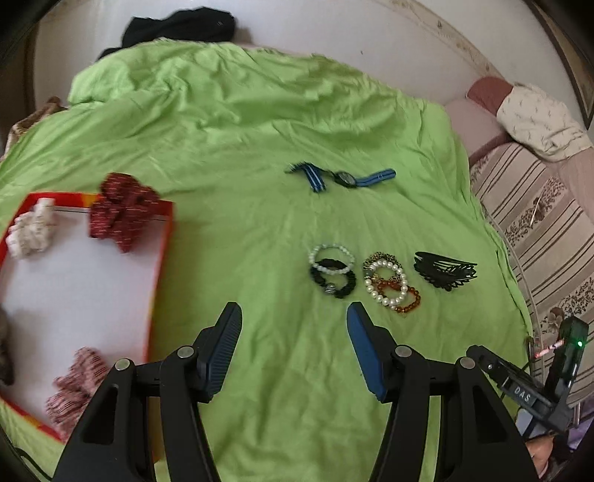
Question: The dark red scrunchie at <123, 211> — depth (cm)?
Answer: 17.6cm, roughly.

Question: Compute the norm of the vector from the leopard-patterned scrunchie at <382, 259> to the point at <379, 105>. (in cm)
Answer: Looks like 37.7cm.

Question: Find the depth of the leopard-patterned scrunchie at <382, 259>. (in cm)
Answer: The leopard-patterned scrunchie at <382, 259> sits about 30.2cm away.

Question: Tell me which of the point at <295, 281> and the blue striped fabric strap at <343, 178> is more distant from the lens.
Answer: The farther one is the blue striped fabric strap at <343, 178>.

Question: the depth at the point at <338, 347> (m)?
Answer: I'd say 0.211m.

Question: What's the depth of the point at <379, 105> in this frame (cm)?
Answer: It's about 42.8cm away.

